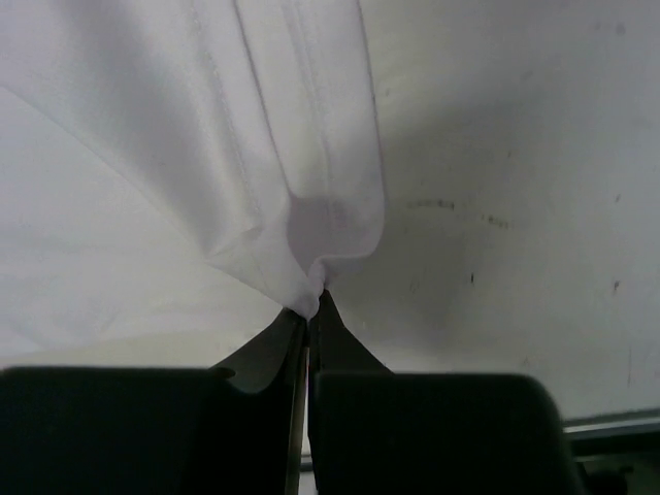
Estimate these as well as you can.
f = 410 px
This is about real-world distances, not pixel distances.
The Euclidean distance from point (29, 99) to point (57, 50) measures 0.8 inches.
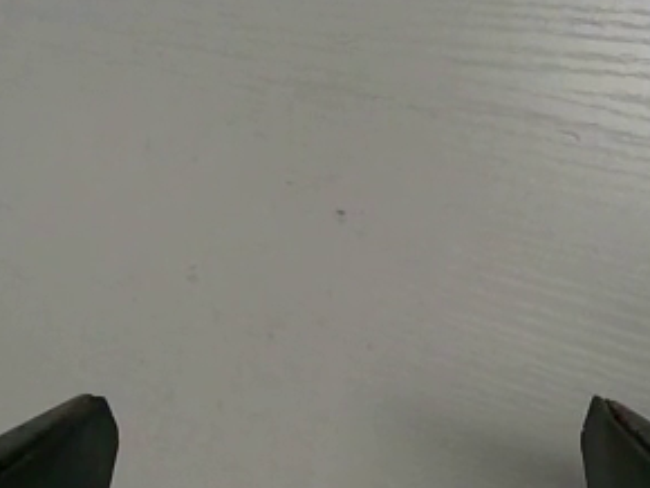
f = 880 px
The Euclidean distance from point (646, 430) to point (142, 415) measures 10.5 inches.
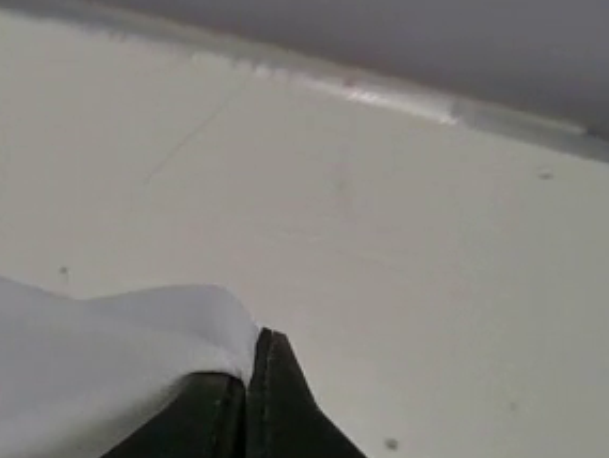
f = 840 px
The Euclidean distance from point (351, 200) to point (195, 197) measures 3.7 inches.
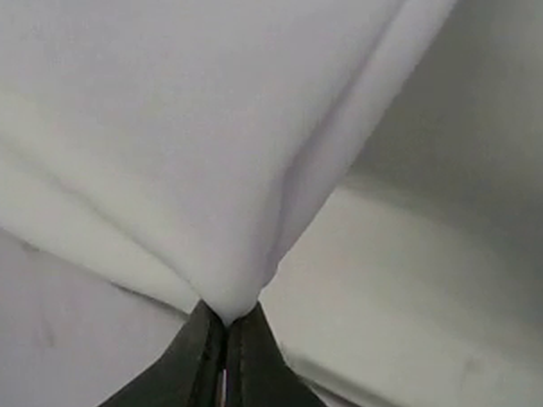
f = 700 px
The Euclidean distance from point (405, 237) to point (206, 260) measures 5.4 inches.
